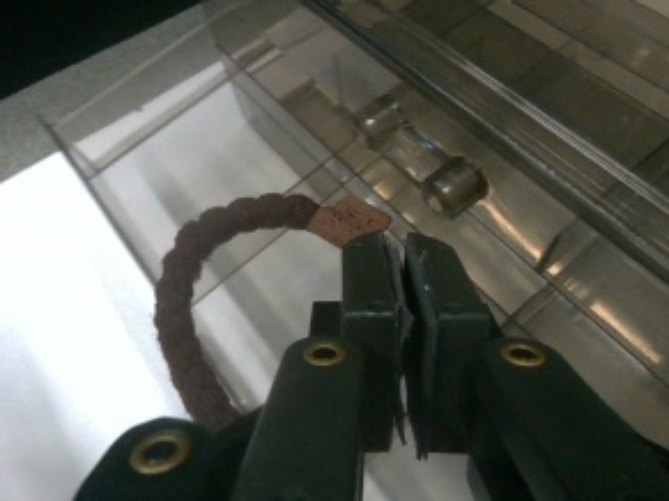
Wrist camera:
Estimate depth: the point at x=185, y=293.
Roughly 94 millimetres.

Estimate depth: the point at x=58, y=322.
Roughly 201 millimetres.

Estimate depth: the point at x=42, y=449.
Roughly 178 millimetres.

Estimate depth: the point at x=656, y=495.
Roughly 48 millimetres.

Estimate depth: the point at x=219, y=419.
Roughly 84 millimetres.

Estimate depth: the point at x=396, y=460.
Roughly 163 millimetres.

